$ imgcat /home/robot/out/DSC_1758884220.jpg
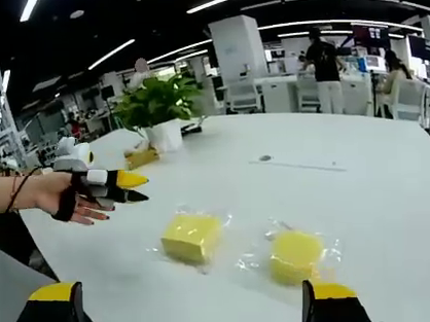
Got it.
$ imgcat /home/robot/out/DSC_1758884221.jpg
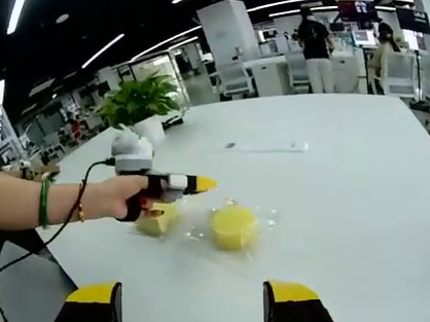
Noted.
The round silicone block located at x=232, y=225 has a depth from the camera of 35.6 centimeters.
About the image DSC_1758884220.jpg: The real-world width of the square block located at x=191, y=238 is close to 9.4 centimeters.
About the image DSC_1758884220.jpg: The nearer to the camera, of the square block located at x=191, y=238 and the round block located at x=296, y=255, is the round block.
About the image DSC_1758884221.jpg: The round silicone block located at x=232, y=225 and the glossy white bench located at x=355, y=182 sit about 28.8 centimeters from each other.
